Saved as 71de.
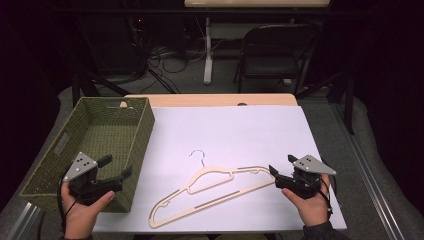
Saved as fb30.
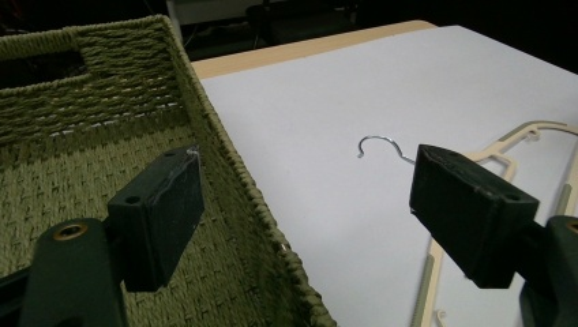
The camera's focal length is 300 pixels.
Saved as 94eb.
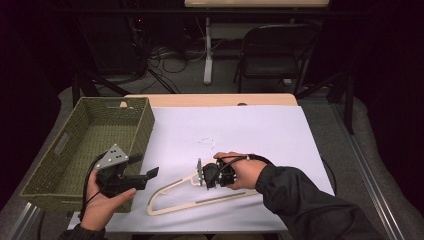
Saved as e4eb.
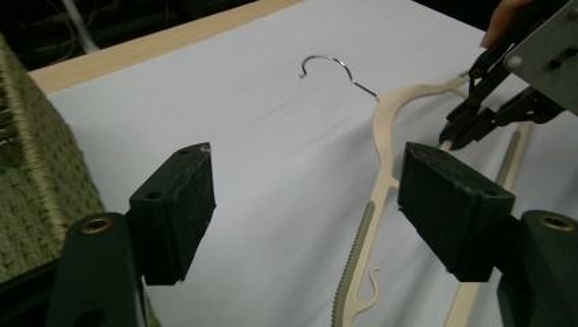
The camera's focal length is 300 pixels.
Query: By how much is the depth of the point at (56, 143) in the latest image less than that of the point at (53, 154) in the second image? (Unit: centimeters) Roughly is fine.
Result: 11 centimeters
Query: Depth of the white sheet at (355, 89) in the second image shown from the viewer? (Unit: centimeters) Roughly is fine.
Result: about 45 centimeters
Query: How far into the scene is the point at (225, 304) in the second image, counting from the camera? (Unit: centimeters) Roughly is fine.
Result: about 22 centimeters
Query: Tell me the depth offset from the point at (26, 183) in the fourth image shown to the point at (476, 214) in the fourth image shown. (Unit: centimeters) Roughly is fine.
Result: about -20 centimeters
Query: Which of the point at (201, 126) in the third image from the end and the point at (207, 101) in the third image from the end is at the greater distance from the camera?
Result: the point at (201, 126) in the third image from the end
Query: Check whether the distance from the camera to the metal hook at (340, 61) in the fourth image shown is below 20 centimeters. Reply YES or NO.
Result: NO
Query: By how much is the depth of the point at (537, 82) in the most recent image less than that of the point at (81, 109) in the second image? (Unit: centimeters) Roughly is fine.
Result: 17 centimeters
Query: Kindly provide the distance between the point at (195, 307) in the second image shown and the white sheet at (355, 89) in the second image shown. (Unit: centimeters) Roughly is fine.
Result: about 36 centimeters
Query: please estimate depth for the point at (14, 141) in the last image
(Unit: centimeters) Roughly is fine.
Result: about 30 centimeters
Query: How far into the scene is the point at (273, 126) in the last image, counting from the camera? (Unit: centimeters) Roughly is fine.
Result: about 34 centimeters
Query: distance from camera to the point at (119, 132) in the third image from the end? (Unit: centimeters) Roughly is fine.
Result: about 35 centimeters
